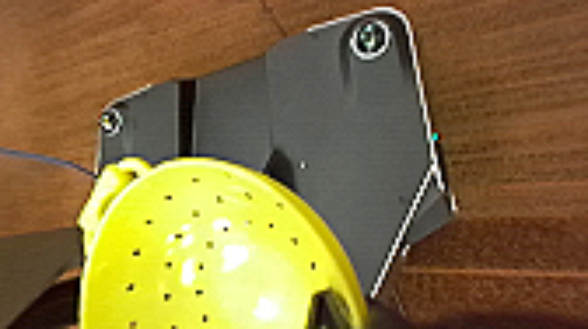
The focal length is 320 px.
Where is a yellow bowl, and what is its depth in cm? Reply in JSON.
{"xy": [211, 257], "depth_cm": 15.6}
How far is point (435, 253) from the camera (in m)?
0.653
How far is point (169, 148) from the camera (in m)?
0.596
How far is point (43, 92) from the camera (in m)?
1.081
